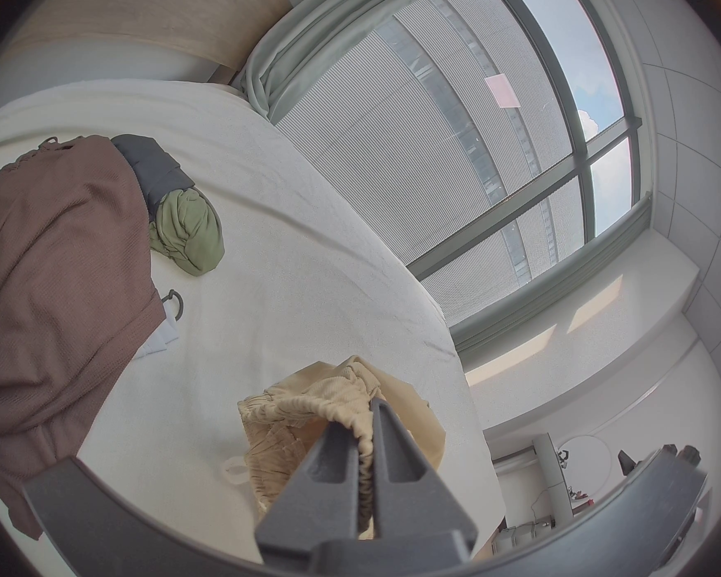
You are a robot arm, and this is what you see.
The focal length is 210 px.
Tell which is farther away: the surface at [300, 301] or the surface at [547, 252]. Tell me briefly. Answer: The surface at [547, 252] lies farther out.
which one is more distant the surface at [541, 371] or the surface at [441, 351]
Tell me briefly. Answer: Looks like the surface at [541, 371].
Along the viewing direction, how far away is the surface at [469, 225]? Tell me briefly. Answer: Estimated at 1.38 m.
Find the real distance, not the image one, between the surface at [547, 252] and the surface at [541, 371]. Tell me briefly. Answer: Approximately 1.03 m.
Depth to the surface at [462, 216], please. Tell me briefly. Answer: It's about 1.35 m away.
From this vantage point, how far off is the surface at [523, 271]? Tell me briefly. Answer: Its depth is about 1.55 m.
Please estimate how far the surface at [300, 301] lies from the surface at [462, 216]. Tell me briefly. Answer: Somewhere around 1.36 m.
